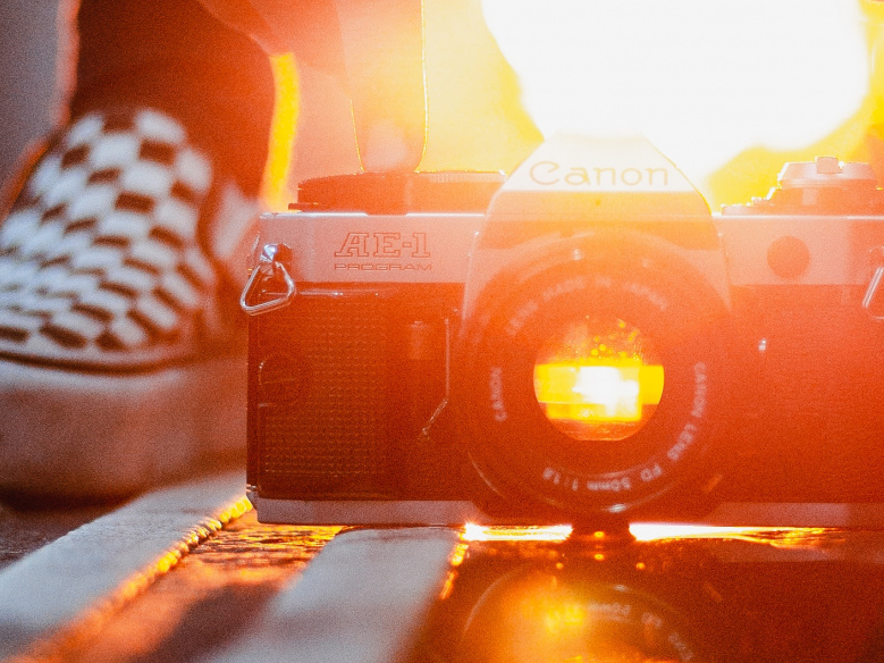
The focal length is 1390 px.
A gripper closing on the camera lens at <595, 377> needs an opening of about 2.4 inches.
